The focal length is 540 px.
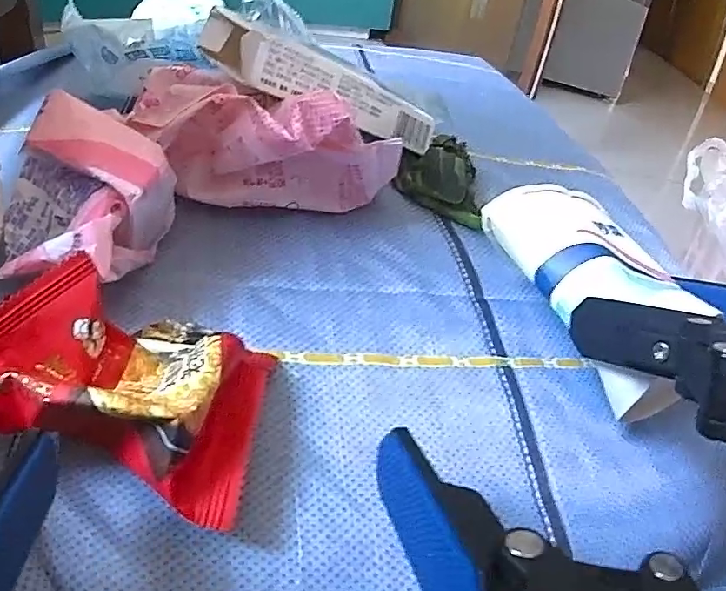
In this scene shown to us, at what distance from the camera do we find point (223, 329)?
0.173 m

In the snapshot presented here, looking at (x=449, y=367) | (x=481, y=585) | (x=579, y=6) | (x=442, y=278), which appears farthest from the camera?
(x=579, y=6)

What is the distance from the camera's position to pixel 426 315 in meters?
0.199

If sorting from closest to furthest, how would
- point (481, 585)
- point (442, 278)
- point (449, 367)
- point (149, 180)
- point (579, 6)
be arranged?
point (481, 585), point (149, 180), point (449, 367), point (442, 278), point (579, 6)

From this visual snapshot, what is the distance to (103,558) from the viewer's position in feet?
0.362

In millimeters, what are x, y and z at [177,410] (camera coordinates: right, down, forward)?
(-44, 28, 121)

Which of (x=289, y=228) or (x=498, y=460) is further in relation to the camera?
(x=289, y=228)

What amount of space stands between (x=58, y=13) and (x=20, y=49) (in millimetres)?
1435

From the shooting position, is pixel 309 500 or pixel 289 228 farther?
pixel 289 228

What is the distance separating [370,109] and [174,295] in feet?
0.379

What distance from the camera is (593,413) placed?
0.601ft

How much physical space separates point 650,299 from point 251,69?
0.153 metres

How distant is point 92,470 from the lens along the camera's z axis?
12.6cm

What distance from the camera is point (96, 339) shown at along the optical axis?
129mm

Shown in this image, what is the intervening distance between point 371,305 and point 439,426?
0.053 meters

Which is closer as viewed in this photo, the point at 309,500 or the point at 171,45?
the point at 309,500

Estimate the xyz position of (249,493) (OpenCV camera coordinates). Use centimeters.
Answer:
(-2.9, 5.4, 13.5)

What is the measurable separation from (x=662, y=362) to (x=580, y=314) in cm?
3.4

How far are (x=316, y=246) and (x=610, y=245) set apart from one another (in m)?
0.114

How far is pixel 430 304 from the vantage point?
20.5cm

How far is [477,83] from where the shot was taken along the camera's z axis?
1.293ft

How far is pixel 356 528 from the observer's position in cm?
13.6

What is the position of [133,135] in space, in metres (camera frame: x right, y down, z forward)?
(-0.071, -0.052, 0.153)
